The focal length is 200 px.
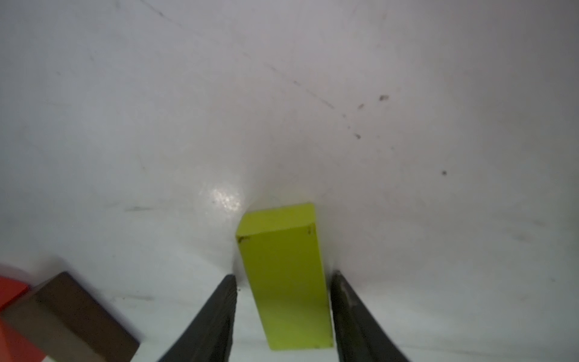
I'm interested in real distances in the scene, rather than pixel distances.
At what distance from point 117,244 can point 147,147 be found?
5.3cm

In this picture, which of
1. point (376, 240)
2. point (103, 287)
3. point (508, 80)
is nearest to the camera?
point (508, 80)

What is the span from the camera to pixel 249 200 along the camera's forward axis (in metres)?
0.085

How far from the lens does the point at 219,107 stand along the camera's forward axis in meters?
0.072

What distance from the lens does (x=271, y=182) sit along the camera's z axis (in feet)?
0.266

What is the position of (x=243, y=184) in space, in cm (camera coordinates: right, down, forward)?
(-1.6, 0.5, 8.2)

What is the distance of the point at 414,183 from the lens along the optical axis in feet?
0.253

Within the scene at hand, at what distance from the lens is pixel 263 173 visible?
0.080m

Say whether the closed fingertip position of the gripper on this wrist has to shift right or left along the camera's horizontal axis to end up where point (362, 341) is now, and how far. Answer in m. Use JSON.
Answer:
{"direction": "right", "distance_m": 0.025}

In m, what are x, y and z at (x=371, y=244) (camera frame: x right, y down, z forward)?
(0.038, 0.029, 0.087)

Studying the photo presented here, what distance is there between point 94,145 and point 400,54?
0.379 ft

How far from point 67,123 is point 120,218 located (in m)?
0.041

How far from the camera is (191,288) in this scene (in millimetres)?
104

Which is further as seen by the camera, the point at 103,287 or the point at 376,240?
the point at 103,287

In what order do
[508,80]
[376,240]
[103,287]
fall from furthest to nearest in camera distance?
[103,287]
[376,240]
[508,80]

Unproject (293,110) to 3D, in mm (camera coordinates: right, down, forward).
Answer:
(4, -20, 71)

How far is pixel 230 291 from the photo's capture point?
8.6 cm

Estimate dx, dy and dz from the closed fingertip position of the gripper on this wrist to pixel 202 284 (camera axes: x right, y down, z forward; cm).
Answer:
(-4.0, 0.3, 0.8)

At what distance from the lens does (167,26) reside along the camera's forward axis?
0.065 metres

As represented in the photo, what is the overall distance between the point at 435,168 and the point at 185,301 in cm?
13.1

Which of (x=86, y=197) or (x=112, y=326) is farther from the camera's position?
(x=112, y=326)

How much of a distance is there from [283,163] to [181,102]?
0.138ft

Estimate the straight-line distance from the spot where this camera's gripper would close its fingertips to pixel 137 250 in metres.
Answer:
0.071

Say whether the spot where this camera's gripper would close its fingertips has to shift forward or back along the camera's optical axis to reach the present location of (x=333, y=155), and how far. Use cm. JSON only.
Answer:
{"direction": "back", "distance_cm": 1.9}

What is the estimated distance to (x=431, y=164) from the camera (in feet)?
0.243

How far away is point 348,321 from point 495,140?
0.079m
